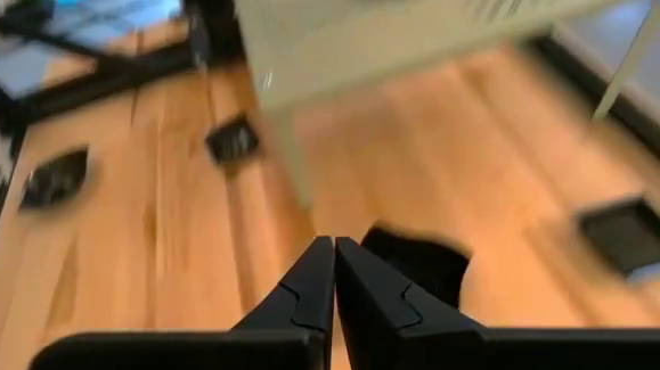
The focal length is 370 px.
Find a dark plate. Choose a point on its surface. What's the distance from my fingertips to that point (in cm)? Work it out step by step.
Where the fingertips would meet: at (338, 250), depth ≈ 10.9 cm
Dark plate: at (421, 261), depth ≈ 31.1 cm
Forward = object depth − fingertip depth = 31.1 − 10.9 = 20.2 cm
Right of the fingertips ≈ 8.9 cm
Down from the fingertips ≈ 4.4 cm
Straight-line distance = √(forward² + right² + down²) = √(20.2² + 8.9² + 4.4²) = 22.5 cm
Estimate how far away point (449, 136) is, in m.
0.40
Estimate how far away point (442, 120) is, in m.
0.42
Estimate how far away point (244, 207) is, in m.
0.41
